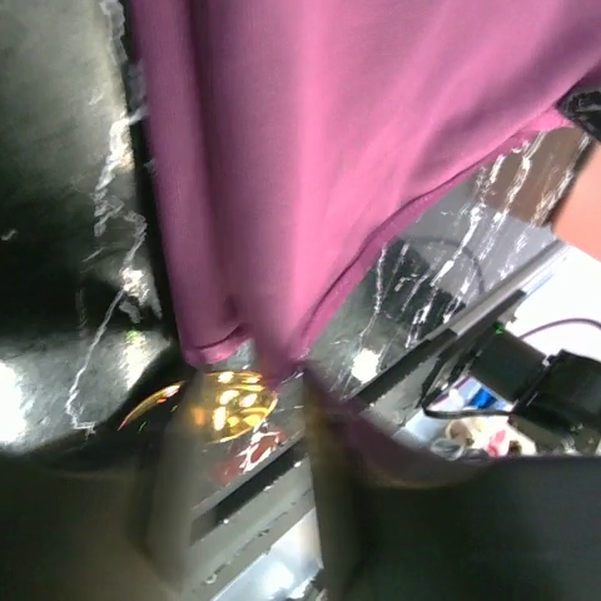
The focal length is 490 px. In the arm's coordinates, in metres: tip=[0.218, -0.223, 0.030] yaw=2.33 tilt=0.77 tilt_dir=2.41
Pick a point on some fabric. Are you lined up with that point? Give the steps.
Fabric: at (312, 124)
Going straight down, the gripper lands at: (244, 358)
Error right in the image ~ 0.024 m
Error up in the image ~ 0.067 m
Image right, in the arm's axes = (cos(yaw), sin(yaw)) = (cos(2.33), sin(2.33)) = (-0.688, 0.725)
Image up, in the arm's axes = (-sin(yaw), cos(yaw)) = (-0.725, -0.688)
Move = error right * image right + error up * image up = 0.024 * (-0.688, 0.725) + 0.067 * (-0.725, -0.688) = (-0.065, -0.029) m
Goal = tip + move = (0.218, -0.223) + (-0.065, -0.029) = (0.153, -0.252) m
Distance to move = sqrt((-0.065)**2 + (-0.029)**2) = 0.071 m
Lined up (within 0.02 m)? 0.071 >= 0.02, so no
